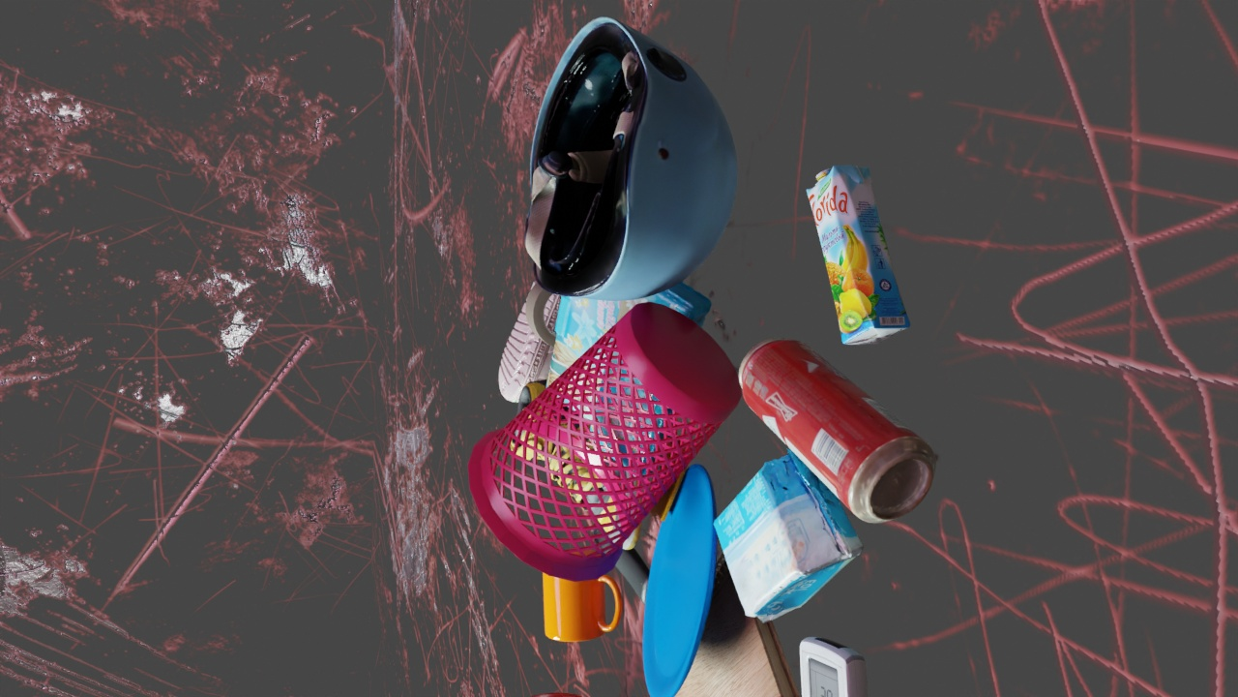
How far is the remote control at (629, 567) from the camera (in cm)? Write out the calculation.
Edge pixels: (634, 529), (645, 600)
True size across the view ≈ 8.5 cm
Size in pixels = √((645 − 634)² + (600 − 529)²) = 72 px
Focal length ≈ 890 px
Depth = focal length × true size ÷ size in pixels = 890 × 8.5 ÷ 72 = 105.1 cm
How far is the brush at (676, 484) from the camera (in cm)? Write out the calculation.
Edge pixels: (694, 452), (654, 519)
True size across the view ≈ 8.0 cm
Size in pixels = √((694 − 654)² + (519 − 452)²) = 78 px
Depth = focal length × true size ÷ size in pixels = 890 × 8.0 ÷ 78 = 91.3 cm
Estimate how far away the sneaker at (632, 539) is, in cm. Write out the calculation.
Edge pixels: (530, 382), (625, 550)
True size across the view ≈ 22.9 cm
Size in pixels = √((625 − 530)² + (550 − 382)²) = 193 px
Depth = focal length × true size ÷ size in pixels = 890 × 22.9 ÷ 193 = 105.6 cm
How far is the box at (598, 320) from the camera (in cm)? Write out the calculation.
Edge pixels: (548, 363), (710, 299)
True size across the view ≈ 18.5 cm
Size in pixels = √((710 − 548)² + (363 − 299)²) = 174 px
Depth = focal length × true size ÷ size in pixels = 890 × 18.5 ÷ 174 = 94.6 cm
